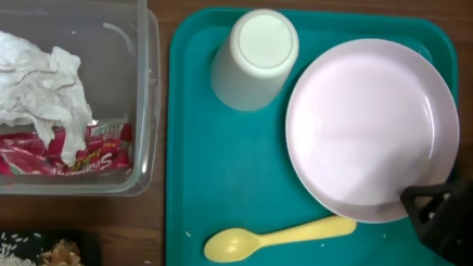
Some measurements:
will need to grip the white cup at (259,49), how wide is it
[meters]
0.057 m.
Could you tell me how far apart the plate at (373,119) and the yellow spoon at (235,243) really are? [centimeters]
19.7 cm.
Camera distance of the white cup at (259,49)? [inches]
11.0 in.
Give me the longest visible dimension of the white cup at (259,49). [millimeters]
99 mm.
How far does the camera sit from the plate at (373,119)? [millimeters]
375 mm.
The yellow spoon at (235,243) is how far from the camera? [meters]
0.350 m.
